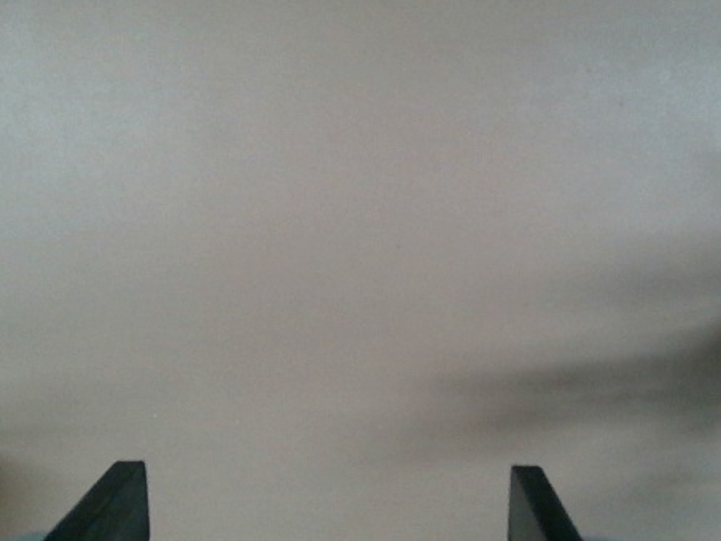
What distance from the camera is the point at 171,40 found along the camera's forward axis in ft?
1.71

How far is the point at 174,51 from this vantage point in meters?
0.52

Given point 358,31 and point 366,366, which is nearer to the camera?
point 358,31

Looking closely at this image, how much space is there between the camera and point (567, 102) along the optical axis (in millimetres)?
536

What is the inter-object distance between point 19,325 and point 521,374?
457 mm

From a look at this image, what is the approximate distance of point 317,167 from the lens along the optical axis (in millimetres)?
540

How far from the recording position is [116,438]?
574 mm

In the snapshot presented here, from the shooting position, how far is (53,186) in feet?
1.76

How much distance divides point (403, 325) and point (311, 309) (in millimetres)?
85

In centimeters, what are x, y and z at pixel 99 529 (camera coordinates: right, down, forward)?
(-5.2, 5.2, 12.5)

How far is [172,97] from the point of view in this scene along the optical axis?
52.8 centimetres

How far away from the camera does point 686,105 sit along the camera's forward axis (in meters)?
0.54

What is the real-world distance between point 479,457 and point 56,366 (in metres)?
0.40

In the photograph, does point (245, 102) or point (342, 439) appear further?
point (342, 439)

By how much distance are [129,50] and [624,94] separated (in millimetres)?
432

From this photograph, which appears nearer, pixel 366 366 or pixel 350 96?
pixel 350 96

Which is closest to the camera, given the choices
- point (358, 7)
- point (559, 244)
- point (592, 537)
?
point (358, 7)

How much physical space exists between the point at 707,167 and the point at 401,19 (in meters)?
0.31

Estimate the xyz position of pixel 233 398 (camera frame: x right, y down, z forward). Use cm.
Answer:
(-11.7, 11.7, 57.1)

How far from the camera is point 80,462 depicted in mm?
577

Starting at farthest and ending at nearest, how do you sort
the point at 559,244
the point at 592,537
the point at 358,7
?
the point at 592,537, the point at 559,244, the point at 358,7

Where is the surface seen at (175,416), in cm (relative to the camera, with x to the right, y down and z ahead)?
(-16.9, 13.4, 57.2)

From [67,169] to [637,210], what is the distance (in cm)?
50.7
